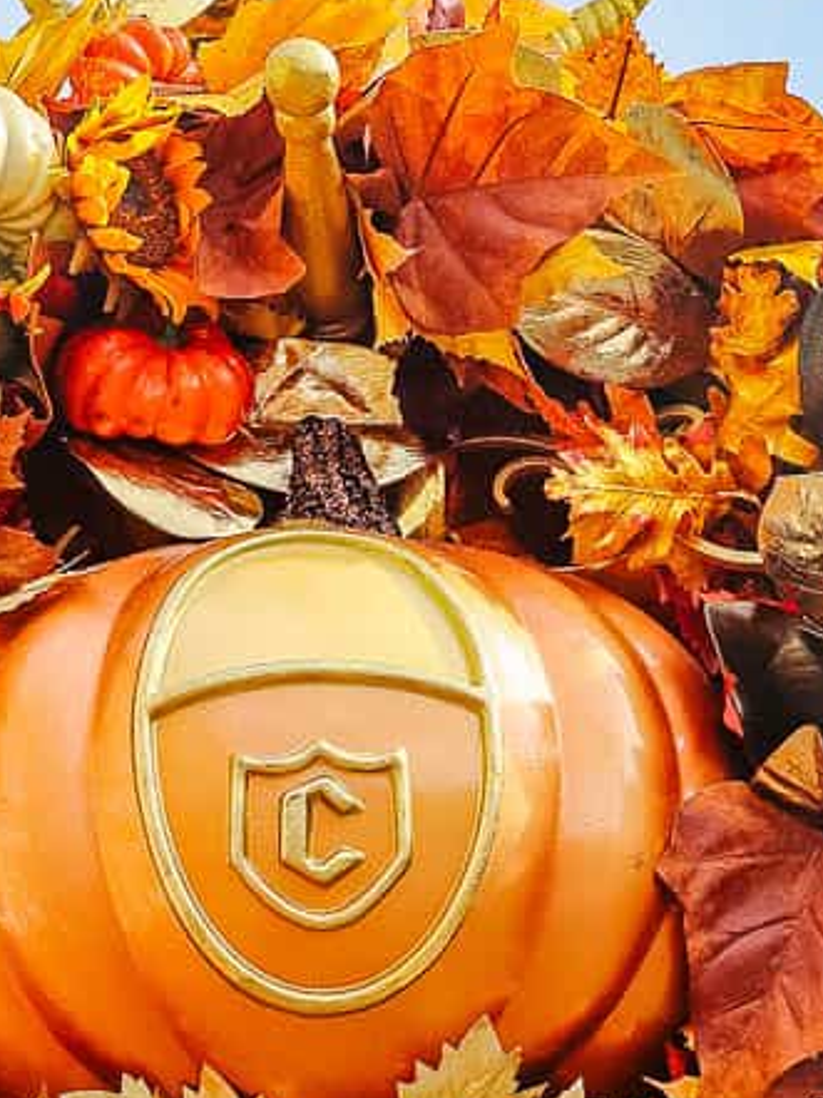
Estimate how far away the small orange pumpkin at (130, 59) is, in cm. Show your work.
Edge pixels: (66, 81), (191, 51)
True size ≈ 6.1 cm
Size in pixels = sqrt((191 - 66)^2 + (81 - 51)^2) = 129 px
Focal length ≈ 3060 px
Depth = focal length * true size / size in pixels = 3060 * 6.1 / 129 = 144.7 cm
